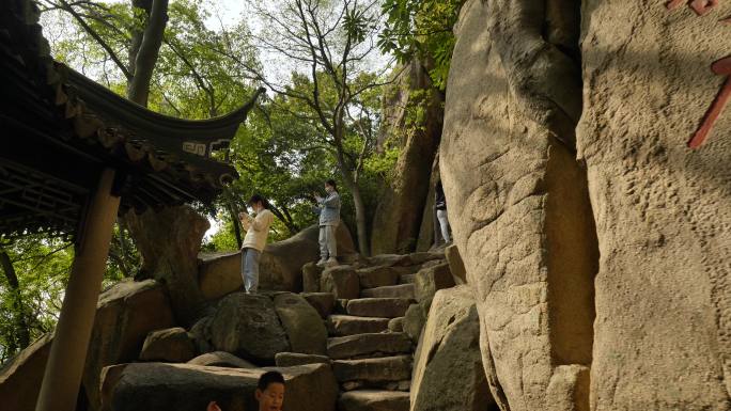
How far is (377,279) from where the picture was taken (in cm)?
1069

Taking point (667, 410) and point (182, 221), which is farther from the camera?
point (182, 221)

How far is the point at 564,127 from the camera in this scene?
304 centimetres

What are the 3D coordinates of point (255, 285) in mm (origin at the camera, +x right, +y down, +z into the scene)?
(-1868, 1367, 8609)

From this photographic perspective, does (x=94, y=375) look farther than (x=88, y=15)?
No

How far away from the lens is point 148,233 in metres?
9.34

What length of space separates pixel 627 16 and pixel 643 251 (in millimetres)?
1256

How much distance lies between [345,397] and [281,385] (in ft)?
9.74

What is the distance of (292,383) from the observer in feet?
18.3

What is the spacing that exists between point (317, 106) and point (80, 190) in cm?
1129

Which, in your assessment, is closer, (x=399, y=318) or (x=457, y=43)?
(x=457, y=43)

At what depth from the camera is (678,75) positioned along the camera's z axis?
2254 mm

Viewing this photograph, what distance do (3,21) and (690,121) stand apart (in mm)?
3923

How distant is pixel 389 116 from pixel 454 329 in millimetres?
15412

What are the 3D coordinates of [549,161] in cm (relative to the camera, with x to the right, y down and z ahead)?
(111, -26, 304)

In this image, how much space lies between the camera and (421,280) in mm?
8547

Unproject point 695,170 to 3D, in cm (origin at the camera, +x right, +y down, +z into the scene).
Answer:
(137, -15, 210)

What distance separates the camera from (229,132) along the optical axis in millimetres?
6840

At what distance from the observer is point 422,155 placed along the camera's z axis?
17.7m

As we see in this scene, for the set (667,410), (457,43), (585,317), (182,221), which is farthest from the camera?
(182,221)

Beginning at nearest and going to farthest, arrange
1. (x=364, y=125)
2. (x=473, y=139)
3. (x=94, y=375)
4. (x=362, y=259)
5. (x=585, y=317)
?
(x=585, y=317)
(x=473, y=139)
(x=94, y=375)
(x=362, y=259)
(x=364, y=125)

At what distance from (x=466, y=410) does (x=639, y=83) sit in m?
2.92

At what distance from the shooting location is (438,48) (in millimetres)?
6000
